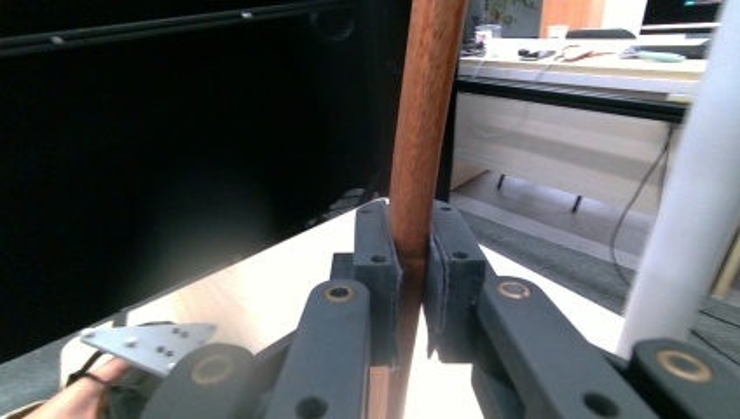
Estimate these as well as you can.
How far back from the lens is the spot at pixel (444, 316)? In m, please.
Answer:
Approximately 0.078 metres.
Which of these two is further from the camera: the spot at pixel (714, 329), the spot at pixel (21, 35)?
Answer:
The spot at pixel (714, 329).
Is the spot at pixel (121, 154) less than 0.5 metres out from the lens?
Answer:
No.
